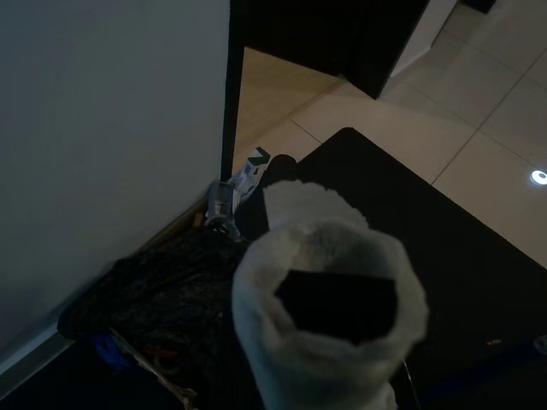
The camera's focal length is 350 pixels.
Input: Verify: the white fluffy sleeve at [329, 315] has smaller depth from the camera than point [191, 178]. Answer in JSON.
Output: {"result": true}
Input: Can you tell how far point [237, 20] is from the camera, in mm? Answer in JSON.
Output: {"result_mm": 458}
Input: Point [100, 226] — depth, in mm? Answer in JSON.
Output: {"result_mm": 507}
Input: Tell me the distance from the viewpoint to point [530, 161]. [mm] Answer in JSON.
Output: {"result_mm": 1150}
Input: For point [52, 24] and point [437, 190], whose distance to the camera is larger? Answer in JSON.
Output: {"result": "point [437, 190]"}
